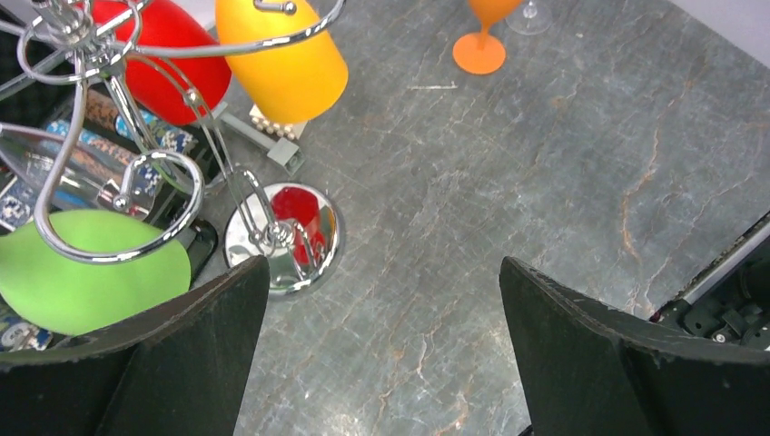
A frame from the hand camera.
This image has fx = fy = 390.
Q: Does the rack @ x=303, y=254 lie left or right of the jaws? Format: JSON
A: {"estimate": "left"}
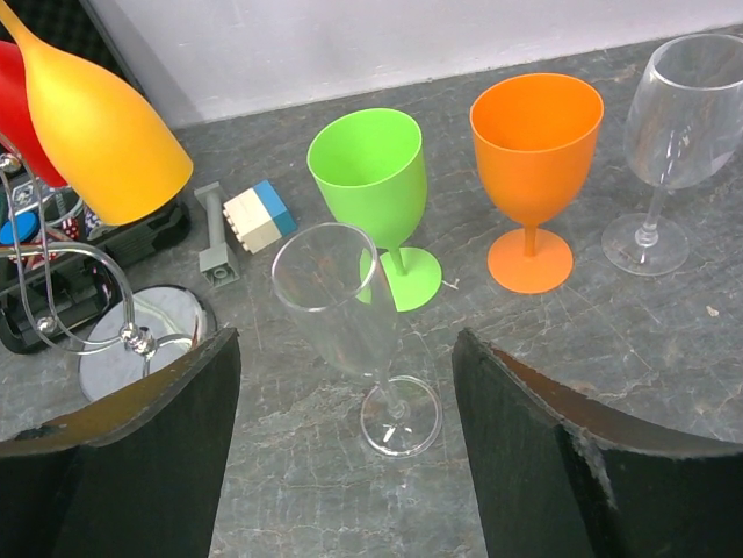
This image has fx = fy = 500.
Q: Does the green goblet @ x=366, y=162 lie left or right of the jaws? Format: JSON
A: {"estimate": "right"}
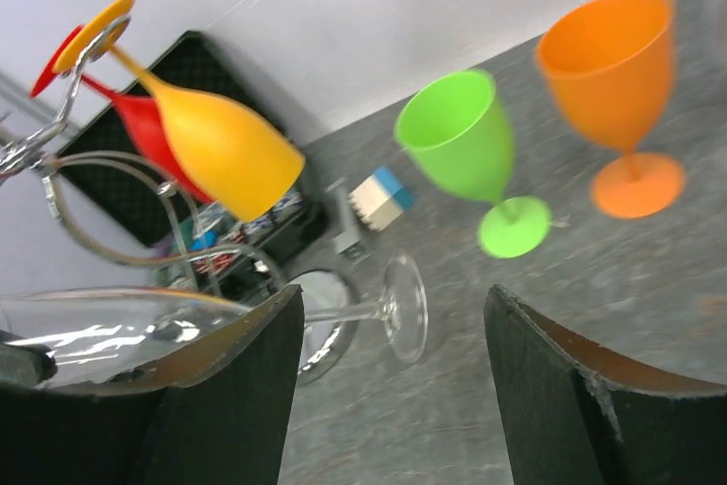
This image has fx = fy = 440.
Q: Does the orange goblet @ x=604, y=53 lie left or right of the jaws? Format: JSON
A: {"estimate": "right"}
